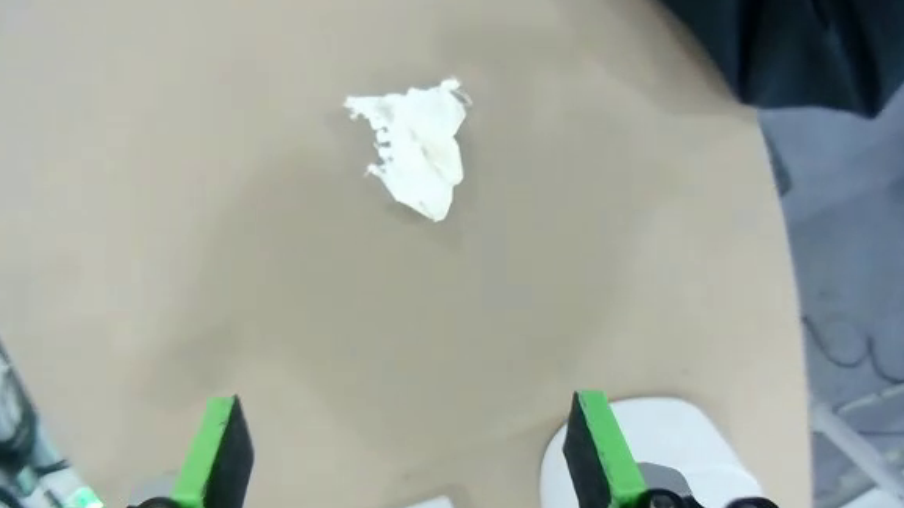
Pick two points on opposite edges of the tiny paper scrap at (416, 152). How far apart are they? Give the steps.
True size: about 7.4 cm
Opposite edges: (405, 93), (428, 216)
Size in the image = sqrt((428 - 405)^2 + (216 - 93)^2) = 125 px
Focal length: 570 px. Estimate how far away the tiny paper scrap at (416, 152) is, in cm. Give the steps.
Depth = focal length * true size / size in the image = 570 * 7.4 / 125 = 33.7 cm
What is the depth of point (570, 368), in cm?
36.7
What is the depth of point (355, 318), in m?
0.359
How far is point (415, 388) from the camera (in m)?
0.372
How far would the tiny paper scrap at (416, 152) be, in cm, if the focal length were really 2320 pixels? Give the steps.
Depth = focal length * true size / size in the image = 2320 * 7.4 / 125 = 137.3 cm
